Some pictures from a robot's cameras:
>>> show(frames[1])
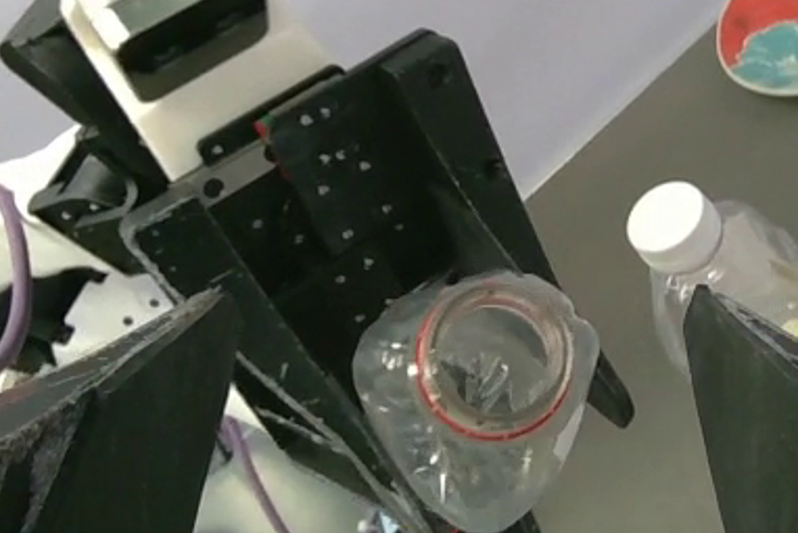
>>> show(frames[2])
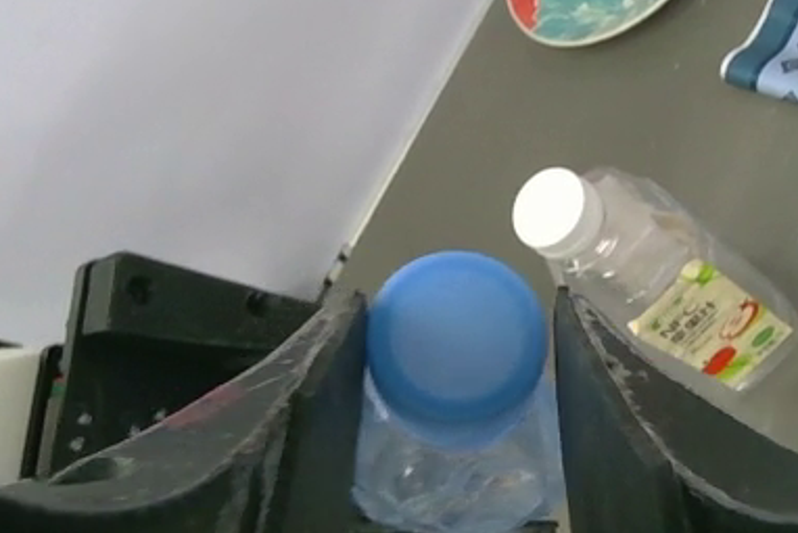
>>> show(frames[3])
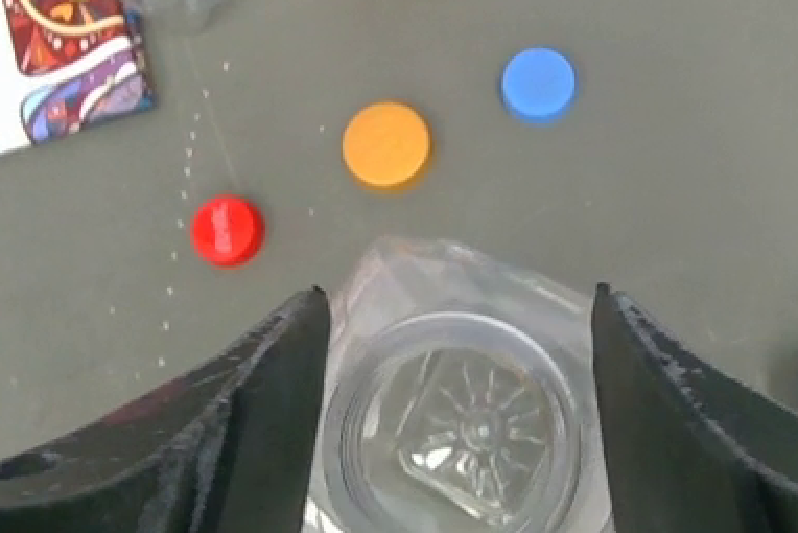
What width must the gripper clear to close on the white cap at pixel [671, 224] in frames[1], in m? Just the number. 0.043
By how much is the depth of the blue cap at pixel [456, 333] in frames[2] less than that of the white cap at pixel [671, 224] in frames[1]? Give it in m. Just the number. 0.231
